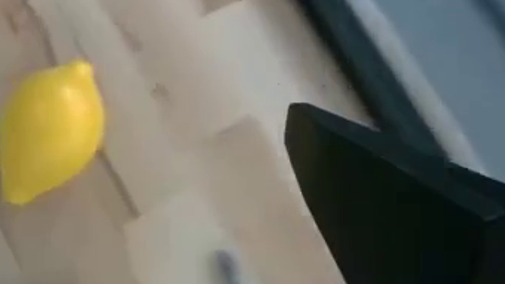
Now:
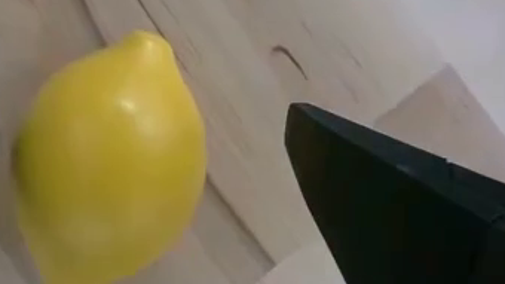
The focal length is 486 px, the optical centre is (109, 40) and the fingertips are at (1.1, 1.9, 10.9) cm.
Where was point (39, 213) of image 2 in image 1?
[11, 146]
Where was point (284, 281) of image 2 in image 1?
[146, 228]
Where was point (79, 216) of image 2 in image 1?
[32, 150]
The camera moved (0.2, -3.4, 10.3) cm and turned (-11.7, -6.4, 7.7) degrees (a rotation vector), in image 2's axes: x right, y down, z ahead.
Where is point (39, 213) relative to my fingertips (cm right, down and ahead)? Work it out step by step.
Match in image 1: (11, 146)
Lens distortion: small
Corrected for the turn = (11, 146) rotated by (11.7, 6.4, -7.7) degrees = (76, 53)
Parallax in y = 53 - 213 = -160 px
Pixels from centre = 53 - 40 = 13 px
Depth = (focal length * move down - pixels from centre * move ahead) / parallax = (486 * (-3.4) - 13 * 10.3) / (-160) = (-1652.4 - 133.9) / (-160) = -1786.3 / (-160) = 11.2 cm
Right of the camera = (x - centre x) * depth / focal length = (39 - 109) * 11.2 / 486 = -1.6 cm
Down from the camera = (y - centre y) * depth / focal length = (213 - 40) * 11.2 / 486 = 4.0 cm
From the fingertips = (right, down, depth) - fingertips = (-1.6, 4.0, 11.2) - (1.1, 1.9, 10.9) = (-2.7, 2.1, 0.3) cm
Is that point where the fingertips would close? no
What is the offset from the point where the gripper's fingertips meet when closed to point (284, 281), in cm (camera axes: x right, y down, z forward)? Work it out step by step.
Match in image 1: (146, 228)
Lens distortion: small
Corrected for the turn = (146, 228) rotated by (11.7, 6.4, -7.7) degrees = (215, 113)
Parallax in y = 113 - 281 = -168 px
Pixels from centre = 113 - 40 = 73 px
Depth = (focal length * move down - pixels from centre * move ahead) / parallax = (486 * (-3.4) - 73 * 10.3) / (-168) = (-1652.4 - 751.9) / (-168) = -2404.3 / (-168) = 14.3 cm
Right of the camera = (x - centre x) * depth / focal length = (284 - 109) * 14.3 / 486 = 5.1 cm
Down from the camera = (y - centre y) * depth / focal length = (281 - 40) * 14.3 / 486 = 7.1 cm
From the fingertips = (right, down, depth) - fingertips = (5.1, 7.1, 14.3) - (1.1, 1.9, 10.9) = (4.0, 5.2, 3.4) cm
Is that point where the fingertips would close? no
